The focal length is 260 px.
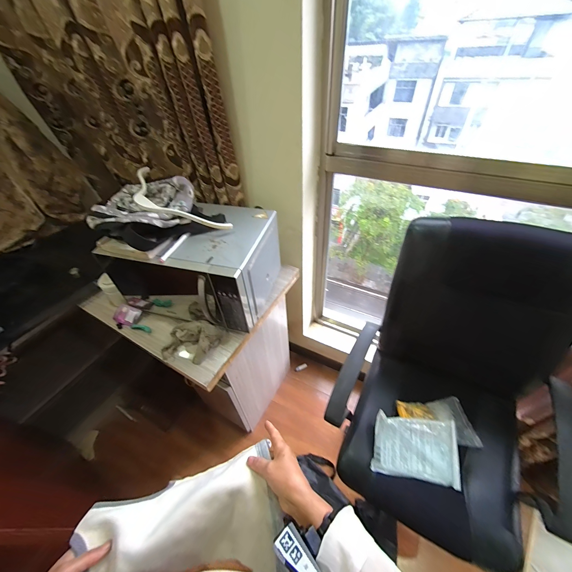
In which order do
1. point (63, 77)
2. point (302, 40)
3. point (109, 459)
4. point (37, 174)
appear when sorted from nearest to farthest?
point (302, 40)
point (63, 77)
point (37, 174)
point (109, 459)

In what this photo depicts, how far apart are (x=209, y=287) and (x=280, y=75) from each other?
0.59m

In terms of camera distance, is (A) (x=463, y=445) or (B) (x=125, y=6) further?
(A) (x=463, y=445)

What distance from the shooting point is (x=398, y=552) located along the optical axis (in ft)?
3.38

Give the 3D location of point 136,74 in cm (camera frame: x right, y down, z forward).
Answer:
(-45.8, -65.0, 78.8)

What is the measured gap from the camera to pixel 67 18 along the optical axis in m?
0.76

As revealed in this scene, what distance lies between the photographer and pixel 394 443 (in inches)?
32.26

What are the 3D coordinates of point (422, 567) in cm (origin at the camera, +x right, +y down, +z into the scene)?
(53.8, 110.8, 100.9)

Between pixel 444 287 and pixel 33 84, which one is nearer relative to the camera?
pixel 444 287

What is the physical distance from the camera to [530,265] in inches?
27.29

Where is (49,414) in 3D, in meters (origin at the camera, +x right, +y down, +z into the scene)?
(-1.128, 0.612, 1.224)

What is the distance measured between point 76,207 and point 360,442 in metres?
1.63

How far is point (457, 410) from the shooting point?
880 millimetres

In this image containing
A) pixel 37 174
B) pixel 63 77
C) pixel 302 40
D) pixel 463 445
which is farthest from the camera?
pixel 37 174

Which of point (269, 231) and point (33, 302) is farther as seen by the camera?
point (33, 302)

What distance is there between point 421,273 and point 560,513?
62.2 centimetres

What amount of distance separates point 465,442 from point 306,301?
32.74 inches

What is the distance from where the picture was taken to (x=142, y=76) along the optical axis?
78.9 cm

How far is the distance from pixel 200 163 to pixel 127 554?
0.97 meters

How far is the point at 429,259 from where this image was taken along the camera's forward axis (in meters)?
0.78

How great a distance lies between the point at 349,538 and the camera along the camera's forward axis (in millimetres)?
322

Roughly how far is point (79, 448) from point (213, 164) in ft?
5.33

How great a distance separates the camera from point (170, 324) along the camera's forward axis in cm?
89.0
